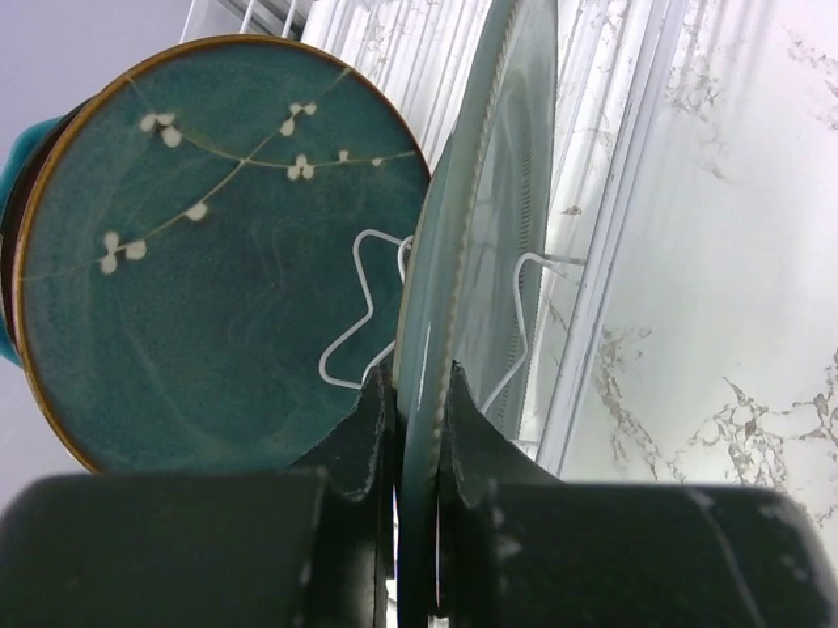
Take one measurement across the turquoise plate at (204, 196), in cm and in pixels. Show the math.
True size ≈ 15.0 cm
Edge pixels: (31, 199), (362, 314)
Apparent size = sqrt((362 - 31)^2 + (314 - 199)^2) = 350 px
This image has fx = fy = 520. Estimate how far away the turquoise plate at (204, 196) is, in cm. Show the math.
Distance = focal length * true size / apparent size = 520 * 15.0 / 350 = 22.3 cm
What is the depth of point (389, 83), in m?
0.40
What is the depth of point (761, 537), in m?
0.03
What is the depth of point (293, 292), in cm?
25.1
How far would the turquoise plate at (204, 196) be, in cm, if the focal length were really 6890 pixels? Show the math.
Distance = focal length * true size / apparent size = 6890 * 15.0 / 350 = 295.3 cm
